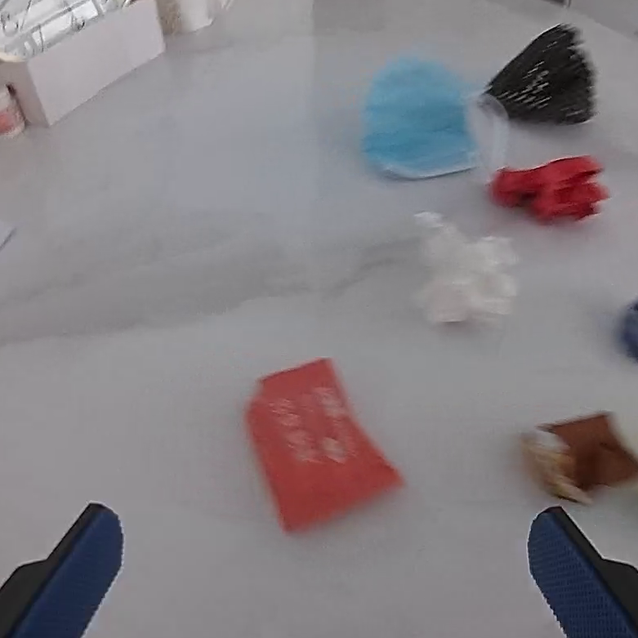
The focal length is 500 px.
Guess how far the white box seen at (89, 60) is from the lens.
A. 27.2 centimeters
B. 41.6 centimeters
B
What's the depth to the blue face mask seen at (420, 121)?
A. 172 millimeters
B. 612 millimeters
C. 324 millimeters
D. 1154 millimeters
C
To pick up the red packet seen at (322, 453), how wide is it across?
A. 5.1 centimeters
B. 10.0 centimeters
A
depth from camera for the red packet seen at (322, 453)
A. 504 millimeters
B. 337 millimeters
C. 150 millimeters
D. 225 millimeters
D
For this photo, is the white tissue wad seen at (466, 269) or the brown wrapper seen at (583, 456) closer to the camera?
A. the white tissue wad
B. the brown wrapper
B
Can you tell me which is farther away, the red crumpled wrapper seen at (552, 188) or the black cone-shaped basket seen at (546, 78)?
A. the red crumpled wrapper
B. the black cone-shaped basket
B
